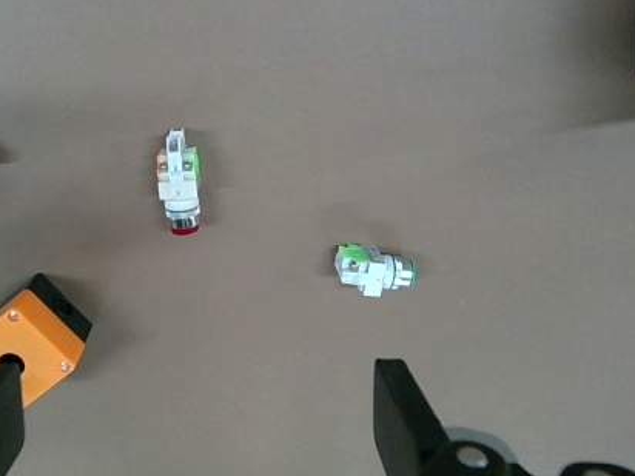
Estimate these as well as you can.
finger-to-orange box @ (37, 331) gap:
346 millimetres
